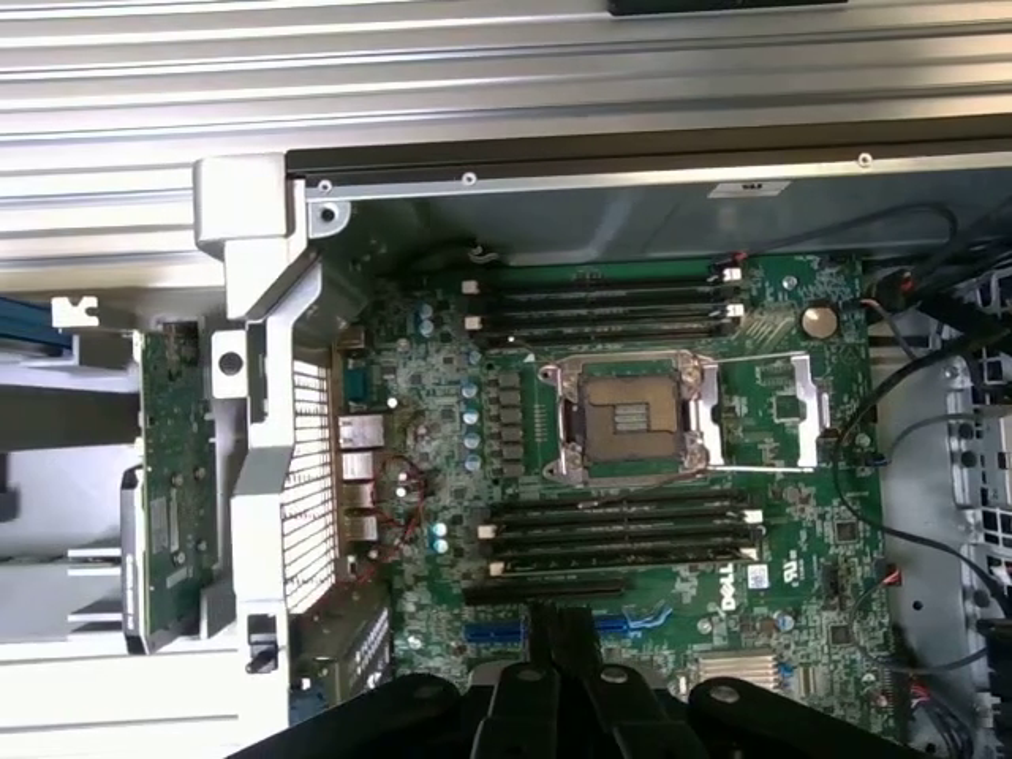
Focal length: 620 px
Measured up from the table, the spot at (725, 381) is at 1.5 cm.
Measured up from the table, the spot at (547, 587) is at 1.7 cm.
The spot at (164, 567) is 6.1 cm above the table.
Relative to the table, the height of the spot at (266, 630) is 16.1 cm.
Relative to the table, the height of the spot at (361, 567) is 2.2 cm.
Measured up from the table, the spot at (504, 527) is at 2.0 cm.
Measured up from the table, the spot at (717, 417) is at 2.7 cm.
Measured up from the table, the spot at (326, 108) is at 0.0 cm.
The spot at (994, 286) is 3.5 cm above the table.
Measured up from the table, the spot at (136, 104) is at 0.0 cm.
